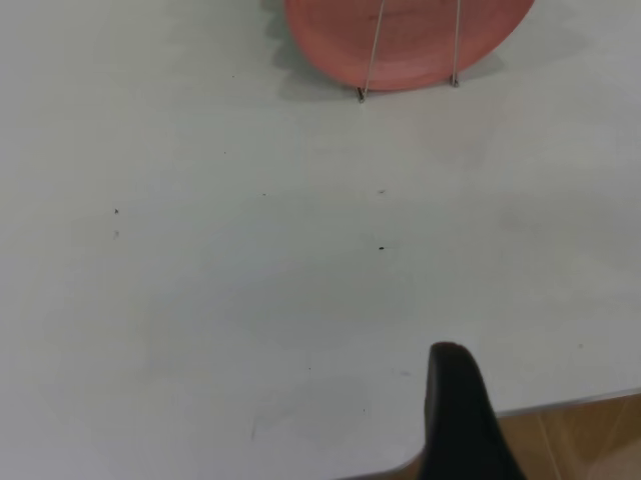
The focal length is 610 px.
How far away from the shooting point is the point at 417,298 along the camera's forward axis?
451 millimetres

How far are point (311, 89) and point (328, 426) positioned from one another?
0.294m

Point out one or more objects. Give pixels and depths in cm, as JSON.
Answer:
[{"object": "wooden floor", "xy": [581, 439], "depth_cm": 41.0}]

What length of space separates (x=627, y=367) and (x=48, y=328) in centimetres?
40.9

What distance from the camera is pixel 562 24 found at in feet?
1.871

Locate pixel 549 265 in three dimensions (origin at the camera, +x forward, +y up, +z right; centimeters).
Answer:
(46.1, -1.3, 16.5)

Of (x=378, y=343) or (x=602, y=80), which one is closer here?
(x=378, y=343)

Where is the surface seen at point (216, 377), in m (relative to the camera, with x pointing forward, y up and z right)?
(0.429, -0.091, -0.077)

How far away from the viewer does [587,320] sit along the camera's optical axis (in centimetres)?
44.1

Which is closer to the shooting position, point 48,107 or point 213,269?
point 213,269

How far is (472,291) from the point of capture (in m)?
0.453

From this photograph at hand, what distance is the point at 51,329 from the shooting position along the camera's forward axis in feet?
1.473

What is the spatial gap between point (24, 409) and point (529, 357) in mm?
349

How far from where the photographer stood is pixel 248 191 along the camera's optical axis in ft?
1.635

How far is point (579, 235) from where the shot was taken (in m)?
0.471

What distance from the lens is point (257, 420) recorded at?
415 mm

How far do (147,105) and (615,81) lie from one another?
40.8cm

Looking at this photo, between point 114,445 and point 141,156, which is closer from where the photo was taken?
point 114,445
